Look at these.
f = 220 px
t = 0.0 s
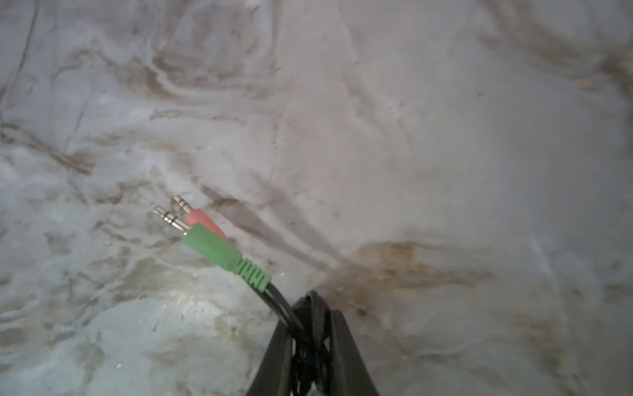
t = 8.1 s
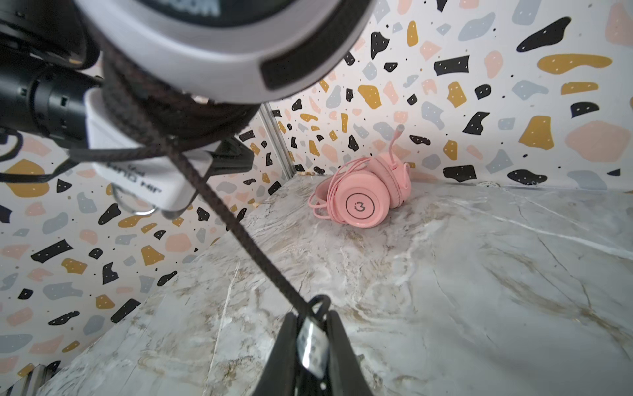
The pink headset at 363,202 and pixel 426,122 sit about 8.5 inches from each other.
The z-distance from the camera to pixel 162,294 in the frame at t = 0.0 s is 4.5 inches.
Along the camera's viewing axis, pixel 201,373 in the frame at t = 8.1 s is 12.1 inches out.
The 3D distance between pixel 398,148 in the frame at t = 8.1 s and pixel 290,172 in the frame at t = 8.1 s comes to 16.1 inches.
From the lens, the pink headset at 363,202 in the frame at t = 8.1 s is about 15.4 inches away.
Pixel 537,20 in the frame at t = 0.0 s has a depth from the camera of 4.1 inches.
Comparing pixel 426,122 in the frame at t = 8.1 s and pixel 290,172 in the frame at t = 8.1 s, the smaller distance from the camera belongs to pixel 426,122 in the frame at t = 8.1 s.
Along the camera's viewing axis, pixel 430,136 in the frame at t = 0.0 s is 4.1 inches out.
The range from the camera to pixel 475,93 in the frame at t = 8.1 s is 14.8 inches.
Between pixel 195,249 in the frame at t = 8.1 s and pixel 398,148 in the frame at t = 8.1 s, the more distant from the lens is pixel 195,249 in the frame at t = 8.1 s.
